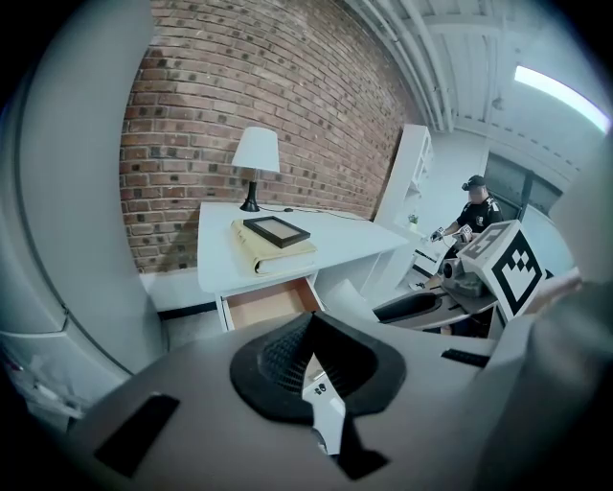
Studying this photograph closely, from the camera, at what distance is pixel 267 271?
0.290 metres

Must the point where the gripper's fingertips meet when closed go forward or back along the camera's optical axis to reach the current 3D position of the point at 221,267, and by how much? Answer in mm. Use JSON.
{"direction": "forward", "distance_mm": 159}

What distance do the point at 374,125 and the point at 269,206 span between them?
123.7 centimetres

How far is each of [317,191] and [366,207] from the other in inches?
31.61

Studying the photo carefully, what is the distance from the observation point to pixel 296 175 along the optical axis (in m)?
0.870

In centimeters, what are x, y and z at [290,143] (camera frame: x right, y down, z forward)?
(-10.7, -58.0, 73.9)

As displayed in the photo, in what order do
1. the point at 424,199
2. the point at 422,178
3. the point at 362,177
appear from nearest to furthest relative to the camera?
the point at 362,177
the point at 422,178
the point at 424,199

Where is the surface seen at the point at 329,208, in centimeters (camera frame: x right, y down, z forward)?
(17.7, -29.8, 121.3)

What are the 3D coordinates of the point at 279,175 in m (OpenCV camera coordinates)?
(-0.177, -0.405, 0.801)

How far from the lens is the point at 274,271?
0.301 metres

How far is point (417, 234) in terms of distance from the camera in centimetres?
133.2

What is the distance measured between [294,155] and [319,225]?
47.2cm

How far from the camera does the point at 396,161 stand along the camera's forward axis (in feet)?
4.634

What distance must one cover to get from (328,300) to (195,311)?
1.070 metres

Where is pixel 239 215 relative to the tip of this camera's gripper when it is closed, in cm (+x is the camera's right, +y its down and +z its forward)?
(-29.7, -17.1, 45.6)

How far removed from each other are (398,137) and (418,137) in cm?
26.3

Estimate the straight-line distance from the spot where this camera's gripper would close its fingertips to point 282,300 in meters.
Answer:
0.455

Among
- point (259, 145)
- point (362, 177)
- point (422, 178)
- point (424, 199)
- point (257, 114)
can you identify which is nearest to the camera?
point (259, 145)

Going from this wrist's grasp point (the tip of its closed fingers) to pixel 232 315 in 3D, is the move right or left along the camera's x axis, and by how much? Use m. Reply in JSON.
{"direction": "left", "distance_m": 0.251}

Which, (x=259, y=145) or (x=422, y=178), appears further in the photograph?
(x=422, y=178)

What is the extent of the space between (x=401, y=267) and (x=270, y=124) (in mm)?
1759

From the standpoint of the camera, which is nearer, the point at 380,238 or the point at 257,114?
the point at 257,114

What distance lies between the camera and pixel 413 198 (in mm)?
1893

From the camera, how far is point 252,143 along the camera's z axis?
48.2 cm

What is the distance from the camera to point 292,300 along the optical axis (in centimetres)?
54.0

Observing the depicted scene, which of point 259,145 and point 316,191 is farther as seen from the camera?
point 316,191

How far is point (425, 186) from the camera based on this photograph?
190.3 centimetres
